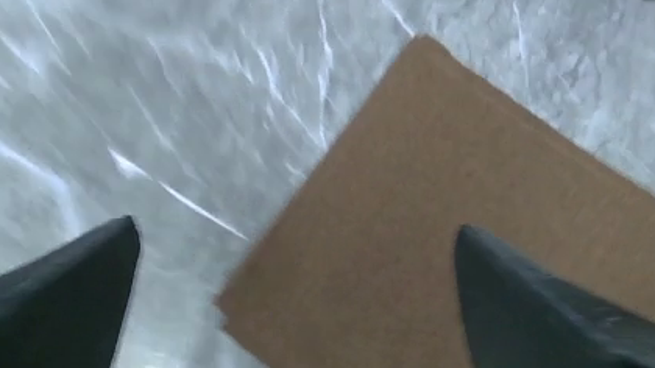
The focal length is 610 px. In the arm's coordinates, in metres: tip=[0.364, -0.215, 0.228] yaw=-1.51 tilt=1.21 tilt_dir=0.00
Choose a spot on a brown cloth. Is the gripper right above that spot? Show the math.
Brown cloth: pixel (342, 301)
Spot straight below the gripper: (245, 314)
Gap right in the image ≈ 0.057 m
Gap up in the image ≈ 0.009 m
Image right, in the arm's axes = (cos(yaw), sin(yaw)) = (cos(-1.51), sin(-1.51)) = (0.061, -0.998)
Image up, in the arm's axes = (-sin(yaw), cos(yaw)) = (0.998, 0.061)
Move = gap right × image right + gap up × image up = 0.057 × (0.061, -0.998) + 0.009 × (0.998, 0.061) = (0.012, -0.056) m
New position = tip + move = (0.364, -0.215) + (0.012, -0.056) = (0.376, -0.271) m
Distance to move = √(0.012² + (-0.056)²) = 0.057 m
Lined up (within 0.02 m)? 0.057 ≥ 0.02, so no
